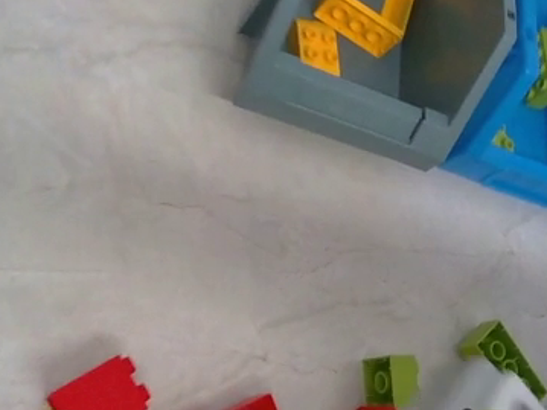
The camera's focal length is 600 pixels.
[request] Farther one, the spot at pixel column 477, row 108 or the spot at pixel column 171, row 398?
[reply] spot at pixel column 477, row 108
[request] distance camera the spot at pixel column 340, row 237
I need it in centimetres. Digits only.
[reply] 41.8
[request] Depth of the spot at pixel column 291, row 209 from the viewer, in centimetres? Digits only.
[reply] 40.9
